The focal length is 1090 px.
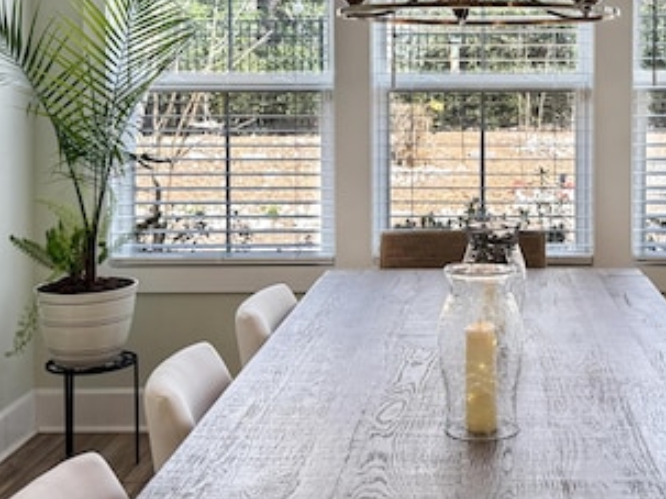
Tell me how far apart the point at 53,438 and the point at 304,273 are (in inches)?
46.4

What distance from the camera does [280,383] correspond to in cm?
229

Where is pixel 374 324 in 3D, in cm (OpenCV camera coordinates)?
(11, 19, 284)

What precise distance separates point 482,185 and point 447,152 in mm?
197

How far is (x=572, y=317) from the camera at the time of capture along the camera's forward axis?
286cm

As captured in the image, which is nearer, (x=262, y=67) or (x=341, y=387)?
(x=341, y=387)

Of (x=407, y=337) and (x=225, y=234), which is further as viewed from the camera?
(x=225, y=234)

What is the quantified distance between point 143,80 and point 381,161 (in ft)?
3.20

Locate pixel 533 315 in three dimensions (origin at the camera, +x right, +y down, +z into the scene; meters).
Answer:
(0.54, 0.18, 2.90)

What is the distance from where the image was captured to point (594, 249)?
14.2ft

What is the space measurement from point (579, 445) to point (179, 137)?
2987 millimetres

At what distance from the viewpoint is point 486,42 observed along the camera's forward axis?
4310 millimetres

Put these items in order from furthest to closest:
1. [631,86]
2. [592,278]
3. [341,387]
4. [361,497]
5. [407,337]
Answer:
[631,86] → [592,278] → [407,337] → [341,387] → [361,497]

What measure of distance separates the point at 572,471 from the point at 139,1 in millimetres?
2922

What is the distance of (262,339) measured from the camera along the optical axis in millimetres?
2922

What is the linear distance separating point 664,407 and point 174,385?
3.11 ft

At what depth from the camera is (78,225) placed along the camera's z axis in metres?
4.18

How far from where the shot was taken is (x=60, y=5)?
4475 millimetres

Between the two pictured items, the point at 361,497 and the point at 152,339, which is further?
the point at 152,339

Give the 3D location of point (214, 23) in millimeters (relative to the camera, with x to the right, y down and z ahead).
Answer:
(-475, -915, 4429)

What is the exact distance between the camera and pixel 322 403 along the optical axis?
2.13 m

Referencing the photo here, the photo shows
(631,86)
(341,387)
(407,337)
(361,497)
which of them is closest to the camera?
(361,497)

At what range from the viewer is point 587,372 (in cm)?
229
